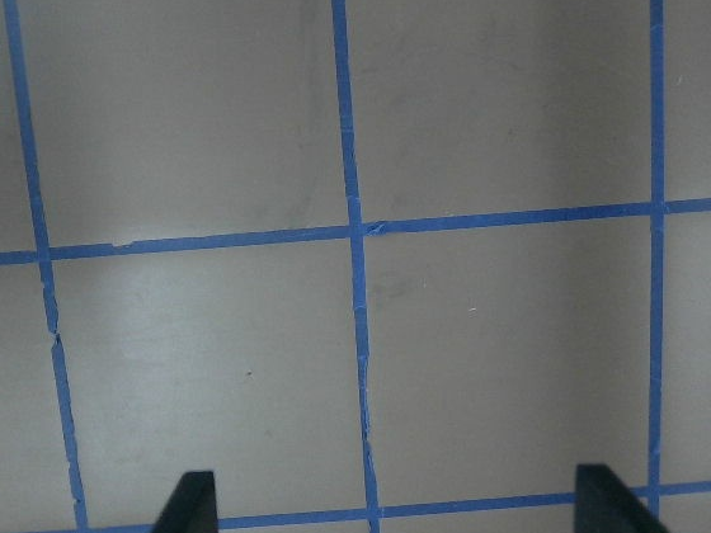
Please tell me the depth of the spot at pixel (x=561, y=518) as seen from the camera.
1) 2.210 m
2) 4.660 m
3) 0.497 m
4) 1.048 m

3

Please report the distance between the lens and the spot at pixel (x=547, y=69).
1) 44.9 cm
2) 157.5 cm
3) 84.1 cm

1

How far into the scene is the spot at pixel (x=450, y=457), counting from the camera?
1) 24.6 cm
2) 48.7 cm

2

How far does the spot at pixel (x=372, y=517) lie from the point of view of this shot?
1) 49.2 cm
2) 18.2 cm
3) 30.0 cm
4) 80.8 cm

1

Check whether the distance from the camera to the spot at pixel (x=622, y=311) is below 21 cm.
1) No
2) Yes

1

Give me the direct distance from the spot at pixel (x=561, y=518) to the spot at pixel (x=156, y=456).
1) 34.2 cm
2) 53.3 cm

1

